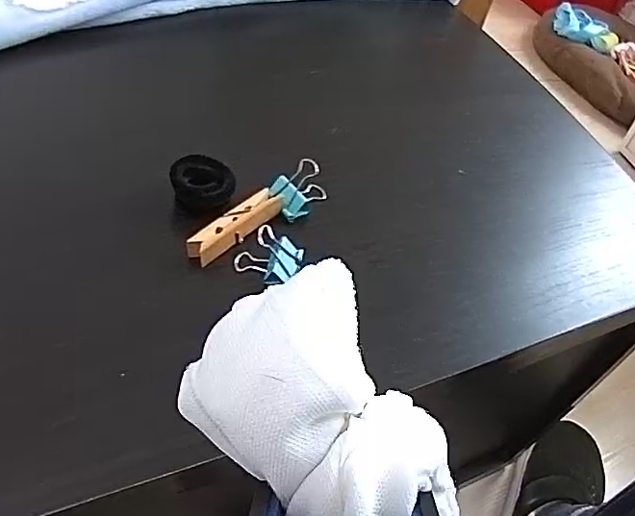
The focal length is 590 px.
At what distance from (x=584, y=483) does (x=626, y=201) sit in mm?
355

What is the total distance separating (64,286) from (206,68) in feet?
0.71

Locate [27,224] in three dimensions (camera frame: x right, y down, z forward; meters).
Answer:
(-0.164, -0.024, 0.309)

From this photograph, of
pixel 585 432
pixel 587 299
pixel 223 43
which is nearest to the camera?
pixel 587 299

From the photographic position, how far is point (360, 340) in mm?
290

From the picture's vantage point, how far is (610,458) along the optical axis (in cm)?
69.0

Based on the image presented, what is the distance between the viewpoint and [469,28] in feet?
1.79

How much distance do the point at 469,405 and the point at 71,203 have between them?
1.004 feet

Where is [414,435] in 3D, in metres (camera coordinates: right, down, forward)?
(0.018, 0.034, 0.108)

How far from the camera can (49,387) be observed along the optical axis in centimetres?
24.9

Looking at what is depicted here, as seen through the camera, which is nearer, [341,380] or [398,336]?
[341,380]

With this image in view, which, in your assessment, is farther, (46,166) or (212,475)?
(46,166)

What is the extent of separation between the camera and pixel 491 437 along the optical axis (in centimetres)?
54.3

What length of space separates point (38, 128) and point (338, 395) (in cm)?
34.3

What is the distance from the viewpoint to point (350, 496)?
0.324 feet

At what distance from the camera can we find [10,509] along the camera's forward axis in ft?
0.69

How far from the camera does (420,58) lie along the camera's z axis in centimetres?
48.6
